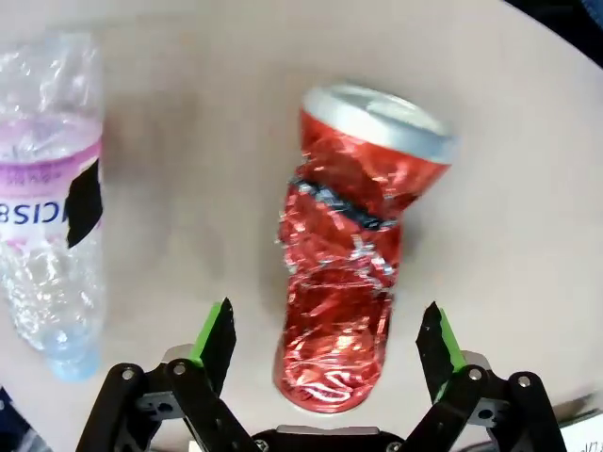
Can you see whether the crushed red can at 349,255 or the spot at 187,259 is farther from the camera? spot at 187,259
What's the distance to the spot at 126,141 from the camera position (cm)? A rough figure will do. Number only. 13
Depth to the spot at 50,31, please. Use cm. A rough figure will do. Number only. 10
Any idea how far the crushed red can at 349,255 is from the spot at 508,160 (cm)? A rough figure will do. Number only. 9
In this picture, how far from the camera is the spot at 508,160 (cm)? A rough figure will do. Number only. 13
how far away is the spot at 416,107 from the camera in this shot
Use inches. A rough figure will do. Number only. 5
